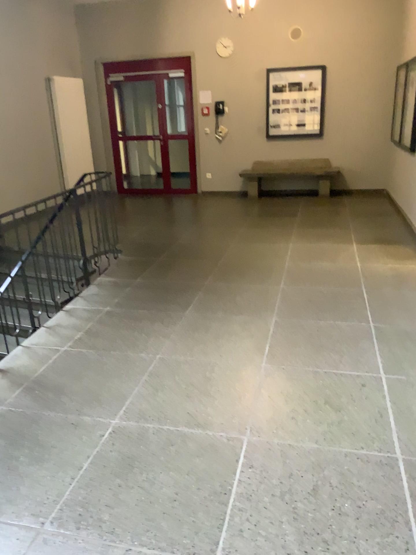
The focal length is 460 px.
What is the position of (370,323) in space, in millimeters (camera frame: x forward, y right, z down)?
(3268, 1162, 367)

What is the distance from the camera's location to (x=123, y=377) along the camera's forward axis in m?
2.77

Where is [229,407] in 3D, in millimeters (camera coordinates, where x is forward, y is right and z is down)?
(2436, 120, 721)

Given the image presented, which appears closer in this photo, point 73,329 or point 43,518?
point 43,518

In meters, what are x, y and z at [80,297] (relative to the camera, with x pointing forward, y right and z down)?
(3.99, -1.10, 0.22)

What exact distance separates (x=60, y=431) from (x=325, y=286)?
2.50m

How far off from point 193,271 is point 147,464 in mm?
2551

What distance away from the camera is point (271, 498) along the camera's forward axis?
6.08ft

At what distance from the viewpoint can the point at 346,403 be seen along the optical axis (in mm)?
2414

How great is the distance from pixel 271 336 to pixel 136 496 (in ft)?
5.07

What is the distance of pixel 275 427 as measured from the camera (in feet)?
7.42

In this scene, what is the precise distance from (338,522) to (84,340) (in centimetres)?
207

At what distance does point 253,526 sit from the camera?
175 cm

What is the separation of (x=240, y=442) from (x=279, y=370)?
0.68m

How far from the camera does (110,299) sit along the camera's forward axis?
3904mm

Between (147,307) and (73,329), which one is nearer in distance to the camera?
(73,329)

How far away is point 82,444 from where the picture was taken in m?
2.20

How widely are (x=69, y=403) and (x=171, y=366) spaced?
25.3 inches

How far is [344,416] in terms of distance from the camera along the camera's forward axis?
2.31 metres

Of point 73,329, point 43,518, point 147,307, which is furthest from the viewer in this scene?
point 147,307

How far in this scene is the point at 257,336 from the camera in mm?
3178

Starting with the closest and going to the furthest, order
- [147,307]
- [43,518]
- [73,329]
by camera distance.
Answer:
1. [43,518]
2. [73,329]
3. [147,307]
